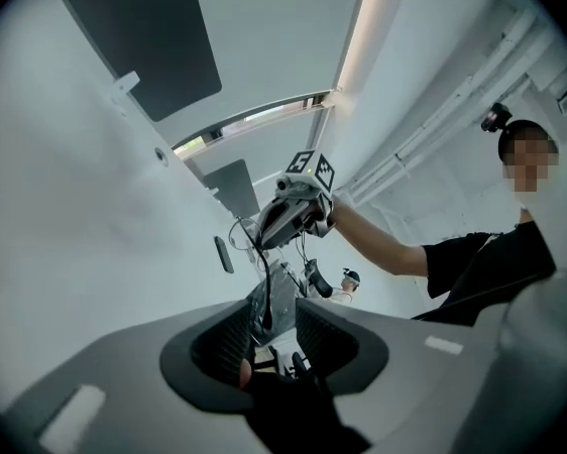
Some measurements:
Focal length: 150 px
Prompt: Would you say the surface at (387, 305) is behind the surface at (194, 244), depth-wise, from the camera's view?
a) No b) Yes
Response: b

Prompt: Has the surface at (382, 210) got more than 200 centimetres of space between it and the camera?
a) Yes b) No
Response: a

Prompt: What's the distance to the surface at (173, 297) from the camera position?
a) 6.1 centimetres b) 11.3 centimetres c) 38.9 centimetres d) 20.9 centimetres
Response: d

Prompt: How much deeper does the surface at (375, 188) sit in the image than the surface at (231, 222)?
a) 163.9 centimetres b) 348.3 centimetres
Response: a

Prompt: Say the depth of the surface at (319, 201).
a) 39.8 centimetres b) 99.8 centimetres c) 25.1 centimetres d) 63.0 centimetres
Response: c

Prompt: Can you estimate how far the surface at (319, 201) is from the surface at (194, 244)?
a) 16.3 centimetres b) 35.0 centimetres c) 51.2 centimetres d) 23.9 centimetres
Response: b

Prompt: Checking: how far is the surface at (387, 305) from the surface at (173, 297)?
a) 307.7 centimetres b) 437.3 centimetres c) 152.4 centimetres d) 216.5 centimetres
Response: b

